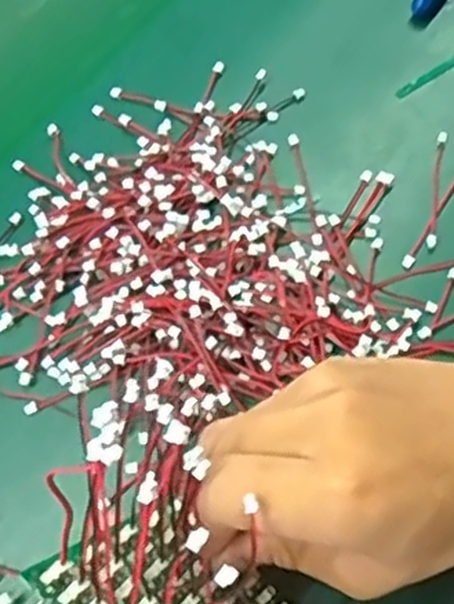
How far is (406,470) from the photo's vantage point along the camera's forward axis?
8.41 inches

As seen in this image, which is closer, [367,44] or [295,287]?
[295,287]

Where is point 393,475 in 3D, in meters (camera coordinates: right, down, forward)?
(0.047, 0.048, 0.212)

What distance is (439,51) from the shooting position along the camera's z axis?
1.205ft

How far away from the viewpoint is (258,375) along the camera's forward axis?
31.2 cm

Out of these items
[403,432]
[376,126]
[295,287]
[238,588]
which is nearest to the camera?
[403,432]

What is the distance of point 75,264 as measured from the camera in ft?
1.132

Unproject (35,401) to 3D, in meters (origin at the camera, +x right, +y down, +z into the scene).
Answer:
(-0.079, 0.042, 0.329)

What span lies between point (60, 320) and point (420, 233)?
160 millimetres

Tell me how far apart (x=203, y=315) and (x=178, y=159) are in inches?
3.21

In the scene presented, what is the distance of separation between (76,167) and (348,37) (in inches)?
5.74

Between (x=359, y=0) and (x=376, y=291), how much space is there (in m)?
0.158

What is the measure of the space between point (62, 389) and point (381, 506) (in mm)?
165

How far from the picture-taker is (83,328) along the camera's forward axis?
1.106 ft

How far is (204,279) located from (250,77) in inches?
4.25

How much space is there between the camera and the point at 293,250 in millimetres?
335

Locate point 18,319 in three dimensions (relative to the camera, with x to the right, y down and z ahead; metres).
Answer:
(-0.089, 0.007, 0.343)

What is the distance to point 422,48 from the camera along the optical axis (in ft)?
1.219

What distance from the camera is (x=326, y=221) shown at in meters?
0.337

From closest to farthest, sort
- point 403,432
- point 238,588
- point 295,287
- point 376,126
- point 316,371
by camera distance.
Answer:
point 403,432 < point 316,371 < point 238,588 < point 295,287 < point 376,126

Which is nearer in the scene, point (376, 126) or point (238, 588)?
point (238, 588)

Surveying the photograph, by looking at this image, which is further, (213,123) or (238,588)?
(213,123)

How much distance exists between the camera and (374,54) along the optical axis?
373 millimetres
